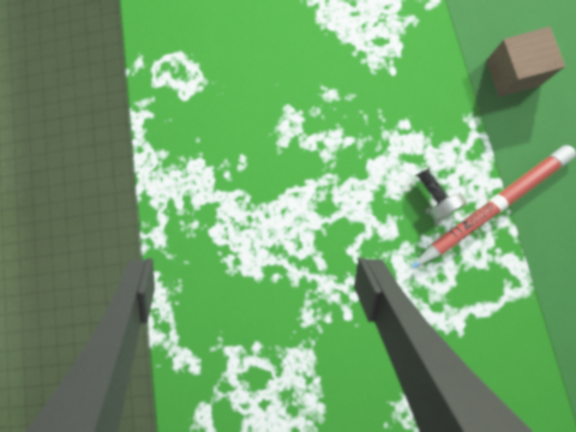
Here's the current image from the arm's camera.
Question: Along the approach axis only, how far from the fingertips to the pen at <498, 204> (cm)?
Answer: Around 14.4 cm forward.

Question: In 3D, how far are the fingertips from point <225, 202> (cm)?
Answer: roughly 19.4 cm

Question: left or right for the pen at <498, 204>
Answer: My answer: right.

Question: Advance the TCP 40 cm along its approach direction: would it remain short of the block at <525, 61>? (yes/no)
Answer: no

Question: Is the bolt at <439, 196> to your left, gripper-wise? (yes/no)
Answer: no

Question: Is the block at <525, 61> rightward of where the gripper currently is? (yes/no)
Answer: yes

